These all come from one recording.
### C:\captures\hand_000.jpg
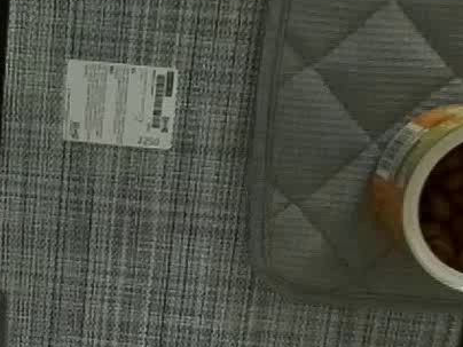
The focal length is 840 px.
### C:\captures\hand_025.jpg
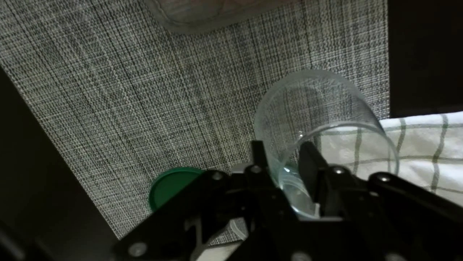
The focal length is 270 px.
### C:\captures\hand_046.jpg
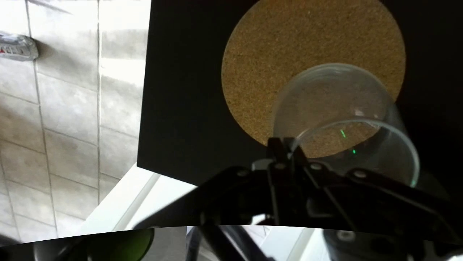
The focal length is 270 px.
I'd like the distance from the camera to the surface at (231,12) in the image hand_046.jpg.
Approx. 27 cm.

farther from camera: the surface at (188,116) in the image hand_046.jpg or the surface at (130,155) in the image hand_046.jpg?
The surface at (130,155) in the image hand_046.jpg.

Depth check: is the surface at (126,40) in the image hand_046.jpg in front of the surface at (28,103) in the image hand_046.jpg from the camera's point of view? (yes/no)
Yes.

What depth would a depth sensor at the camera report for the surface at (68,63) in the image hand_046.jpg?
Approx. 116 cm.

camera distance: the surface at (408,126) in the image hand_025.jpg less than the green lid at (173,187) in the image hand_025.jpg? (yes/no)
Yes.

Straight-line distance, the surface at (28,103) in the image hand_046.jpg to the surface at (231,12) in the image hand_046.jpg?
Approx. 144 cm.

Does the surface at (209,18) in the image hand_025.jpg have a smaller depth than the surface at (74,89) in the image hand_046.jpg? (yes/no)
Yes.

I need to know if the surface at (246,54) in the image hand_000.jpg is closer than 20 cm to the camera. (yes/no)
No.

